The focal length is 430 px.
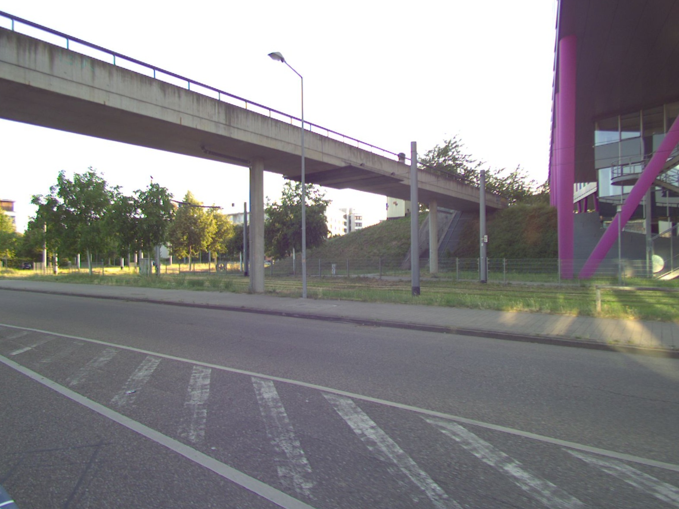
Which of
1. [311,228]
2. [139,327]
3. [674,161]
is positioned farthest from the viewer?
[311,228]

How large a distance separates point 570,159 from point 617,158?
1215 centimetres

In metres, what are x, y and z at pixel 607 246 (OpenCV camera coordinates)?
(16.00, -0.50, 26.96)

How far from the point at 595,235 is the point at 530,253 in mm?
4864

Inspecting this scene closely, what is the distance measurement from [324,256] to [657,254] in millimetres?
28363

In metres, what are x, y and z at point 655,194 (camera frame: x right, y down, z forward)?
(21.71, -4.03, 31.22)

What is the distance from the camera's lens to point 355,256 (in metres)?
44.0

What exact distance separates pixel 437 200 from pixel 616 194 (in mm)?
15468

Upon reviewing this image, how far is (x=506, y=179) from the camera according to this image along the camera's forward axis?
57897 mm

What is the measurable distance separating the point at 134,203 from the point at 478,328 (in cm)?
2146

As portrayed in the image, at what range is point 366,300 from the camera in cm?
1483

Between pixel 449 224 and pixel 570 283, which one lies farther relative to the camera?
pixel 449 224

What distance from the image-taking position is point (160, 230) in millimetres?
25027

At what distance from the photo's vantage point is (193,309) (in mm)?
14307

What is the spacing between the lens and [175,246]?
5450 cm

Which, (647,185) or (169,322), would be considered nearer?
(169,322)

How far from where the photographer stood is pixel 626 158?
32.5 m

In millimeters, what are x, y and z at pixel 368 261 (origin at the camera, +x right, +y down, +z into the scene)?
(2785, 632, 41914)

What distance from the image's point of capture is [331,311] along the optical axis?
42.0 ft

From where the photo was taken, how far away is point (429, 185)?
29603mm

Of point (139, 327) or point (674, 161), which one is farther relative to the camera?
point (674, 161)

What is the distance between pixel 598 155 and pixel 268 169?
86.5 feet

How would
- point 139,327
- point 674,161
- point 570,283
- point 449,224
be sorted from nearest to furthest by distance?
point 139,327, point 570,283, point 674,161, point 449,224
